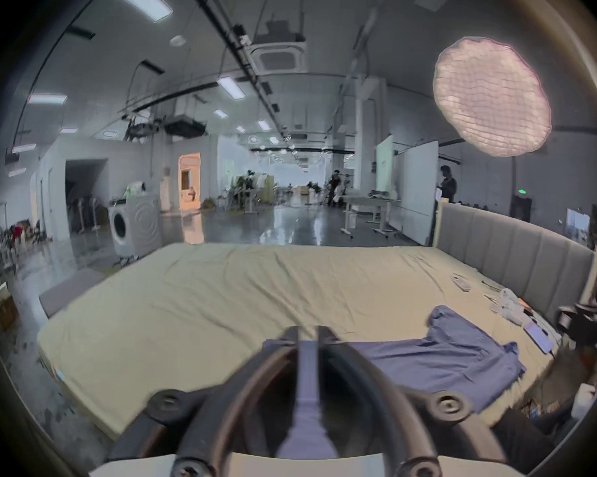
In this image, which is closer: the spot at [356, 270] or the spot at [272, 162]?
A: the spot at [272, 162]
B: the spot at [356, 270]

B

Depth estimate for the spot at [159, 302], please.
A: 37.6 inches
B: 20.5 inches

B

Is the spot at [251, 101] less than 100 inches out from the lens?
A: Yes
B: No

B

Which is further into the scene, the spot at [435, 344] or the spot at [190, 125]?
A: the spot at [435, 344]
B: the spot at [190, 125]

B

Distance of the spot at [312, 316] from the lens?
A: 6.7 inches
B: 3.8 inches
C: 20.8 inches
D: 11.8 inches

C

